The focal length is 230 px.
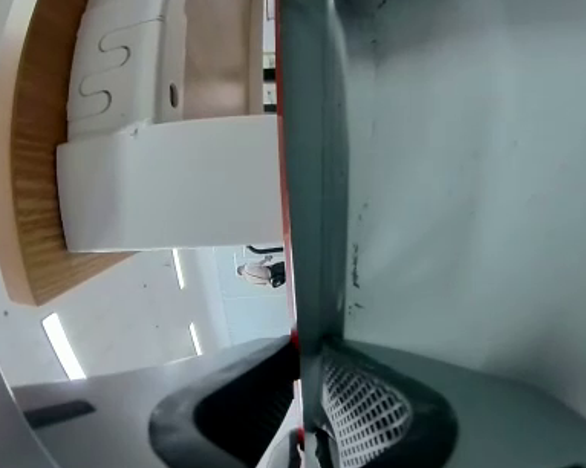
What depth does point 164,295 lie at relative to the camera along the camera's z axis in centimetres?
505.3

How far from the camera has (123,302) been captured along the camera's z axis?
3.625m

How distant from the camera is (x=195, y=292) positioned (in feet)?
18.188

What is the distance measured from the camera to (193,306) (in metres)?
5.592

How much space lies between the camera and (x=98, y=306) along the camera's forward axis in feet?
9.828
